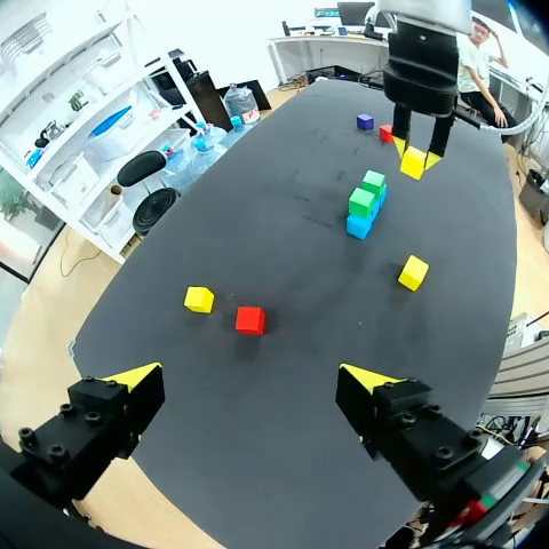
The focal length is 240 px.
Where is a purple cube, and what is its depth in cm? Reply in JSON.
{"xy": [366, 122], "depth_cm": 42.4}
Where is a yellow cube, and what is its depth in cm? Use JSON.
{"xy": [412, 277], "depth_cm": 25.8}
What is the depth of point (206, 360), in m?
0.328
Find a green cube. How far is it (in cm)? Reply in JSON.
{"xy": [360, 199], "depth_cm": 29.6}
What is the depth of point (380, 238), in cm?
32.6
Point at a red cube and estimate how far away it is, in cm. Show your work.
Location: (252, 317)
Opposite edges: (236, 320), (264, 320)
Span in the image = 264 - 236 = 28 px
Physical span ≈ 3.7 cm
Depth = focal length · physical span / span in the image = 240 · 3.7 / 28 = 31.7 cm
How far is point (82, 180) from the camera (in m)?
1.083
